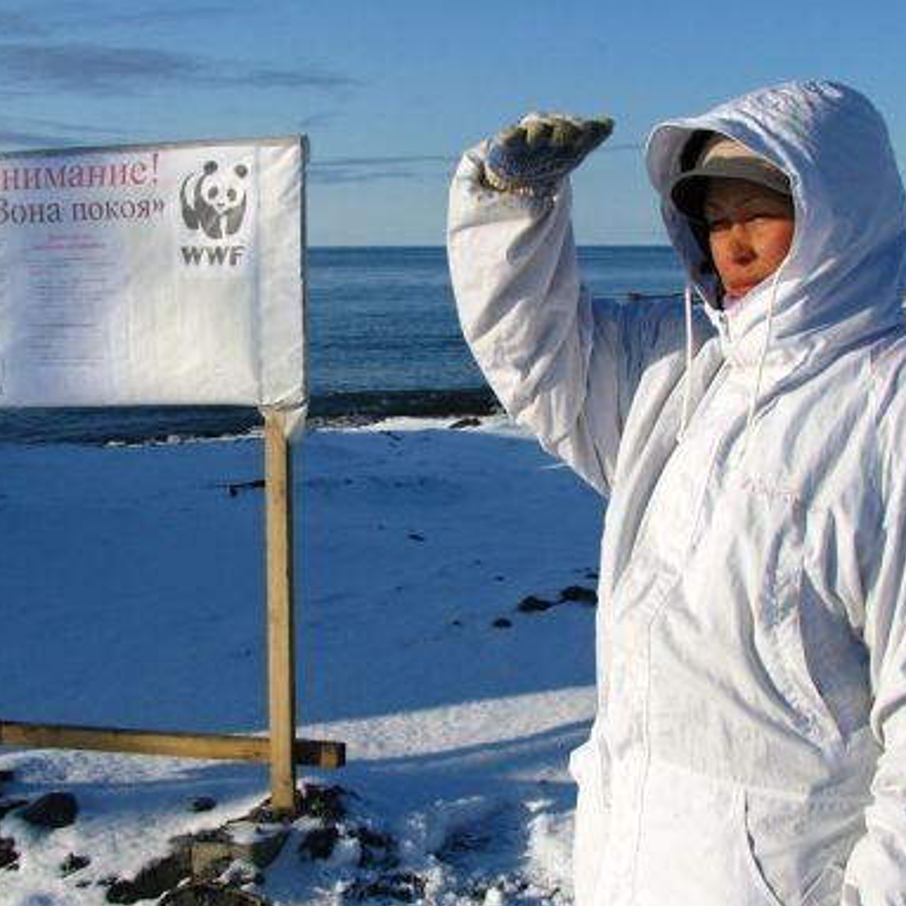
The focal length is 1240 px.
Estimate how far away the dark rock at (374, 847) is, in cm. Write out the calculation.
Edge pixels: (351, 834), (396, 863)
Real size ≈ 18.5 cm
Size in the image = √((396 − 351)² + (863 − 834)²) = 54 px
Depth = focal length × real size / size in the image = 1240 × 18.5 / 54 = 424.8 cm
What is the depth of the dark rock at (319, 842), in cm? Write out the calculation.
Edge pixels: (301, 840), (340, 840)
Real size ≈ 13.0 cm
Size in the image = 340 − 301 = 39 px
Depth = focal length × real size / size in the image = 1240 × 13.0 / 39 = 413.3 cm
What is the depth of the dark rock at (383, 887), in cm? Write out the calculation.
Edge pixels: (344, 889), (424, 891)
Real size ≈ 26.0 cm
Size in the image = √((424 − 344)² + (891 − 889)²) = 80 px
Depth = focal length × real size / size in the image = 1240 × 26.0 / 80 = 403.0 cm
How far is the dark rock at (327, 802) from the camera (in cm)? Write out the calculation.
Edge pixels: (297, 801), (351, 801)
Real size ≈ 19.1 cm
Size in the image = 351 − 297 = 54 px
Depth = focal length × real size / size in the image = 1240 × 19.1 / 54 = 438.6 cm
